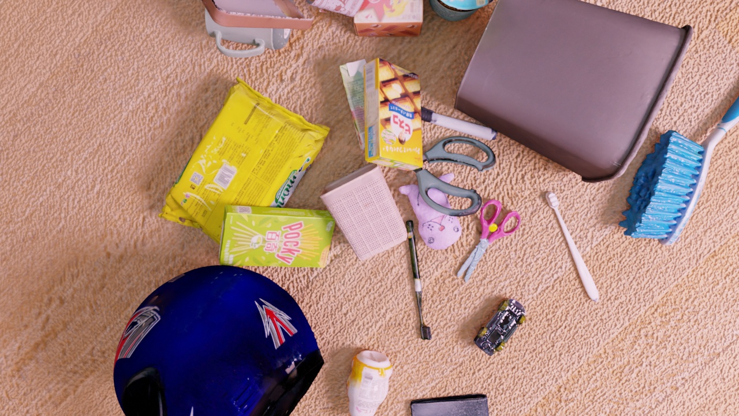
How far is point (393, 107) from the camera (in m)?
0.716
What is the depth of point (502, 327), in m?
0.775
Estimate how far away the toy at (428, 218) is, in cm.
77.9
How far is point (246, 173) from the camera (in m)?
0.739
